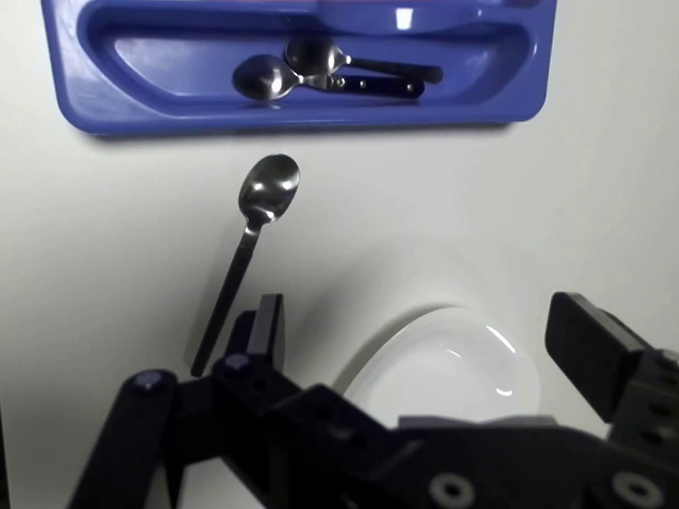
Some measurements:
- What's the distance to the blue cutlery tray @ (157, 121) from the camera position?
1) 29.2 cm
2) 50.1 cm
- 1
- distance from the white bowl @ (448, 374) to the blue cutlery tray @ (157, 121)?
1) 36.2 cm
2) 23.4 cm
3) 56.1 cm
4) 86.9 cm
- 1
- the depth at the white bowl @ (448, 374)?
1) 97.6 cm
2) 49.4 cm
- 2
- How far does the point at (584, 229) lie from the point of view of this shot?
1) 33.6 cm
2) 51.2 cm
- 2
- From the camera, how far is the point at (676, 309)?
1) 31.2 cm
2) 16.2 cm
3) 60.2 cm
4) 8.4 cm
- 3
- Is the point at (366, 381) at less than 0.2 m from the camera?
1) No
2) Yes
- 1
